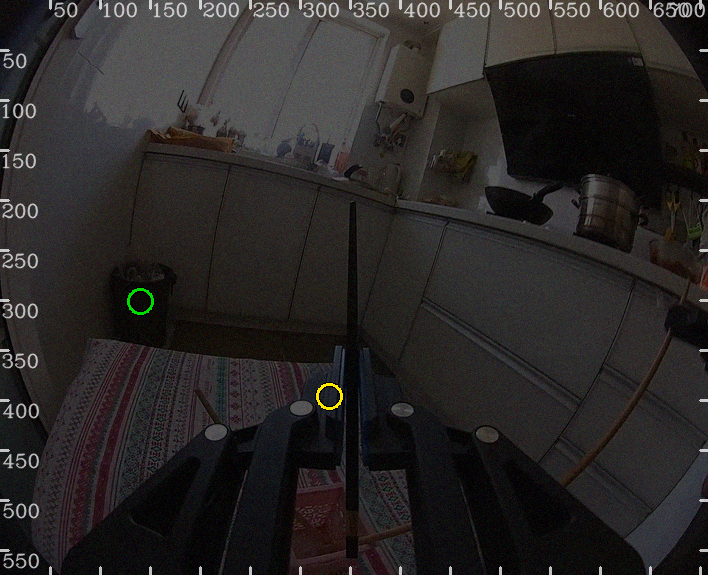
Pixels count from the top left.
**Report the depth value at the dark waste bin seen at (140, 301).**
74.4 centimeters

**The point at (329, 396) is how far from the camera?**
8.7 centimeters

